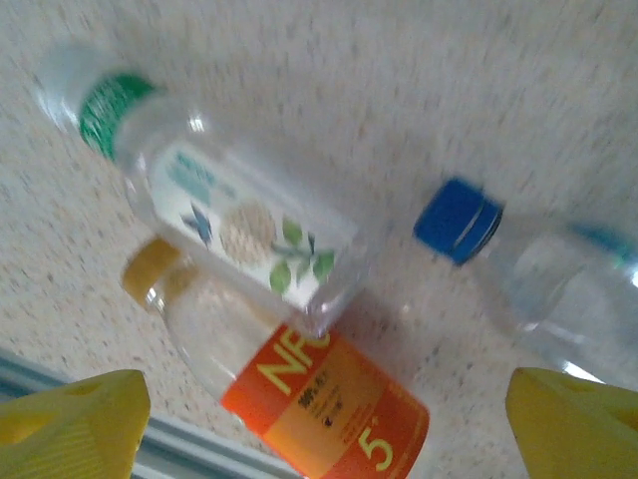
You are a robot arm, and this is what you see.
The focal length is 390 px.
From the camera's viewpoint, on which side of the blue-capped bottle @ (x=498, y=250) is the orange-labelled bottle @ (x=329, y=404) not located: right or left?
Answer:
right
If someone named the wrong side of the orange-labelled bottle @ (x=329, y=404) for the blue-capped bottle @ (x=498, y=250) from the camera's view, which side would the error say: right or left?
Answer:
left
